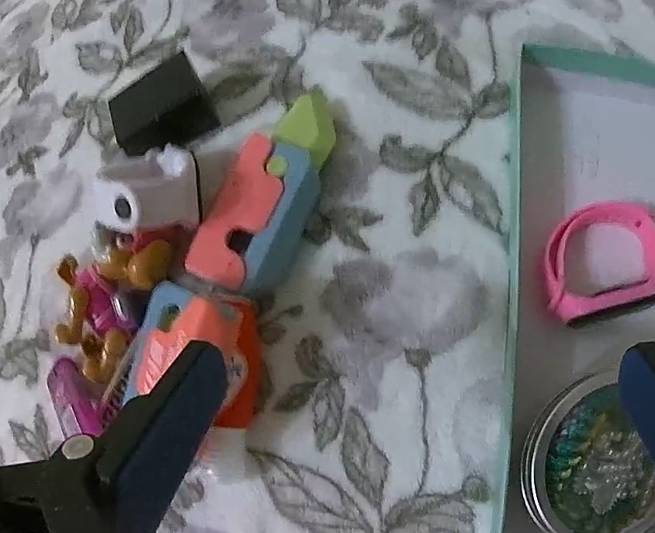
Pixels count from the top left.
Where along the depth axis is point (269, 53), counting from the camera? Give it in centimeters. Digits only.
25.4

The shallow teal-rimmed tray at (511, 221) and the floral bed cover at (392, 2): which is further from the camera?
floral bed cover

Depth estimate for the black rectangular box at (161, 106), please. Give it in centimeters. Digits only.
21.8

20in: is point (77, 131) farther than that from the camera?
No

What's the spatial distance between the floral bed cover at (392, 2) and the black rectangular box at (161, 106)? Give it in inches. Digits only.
5.9

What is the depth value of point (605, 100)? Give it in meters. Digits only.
0.210

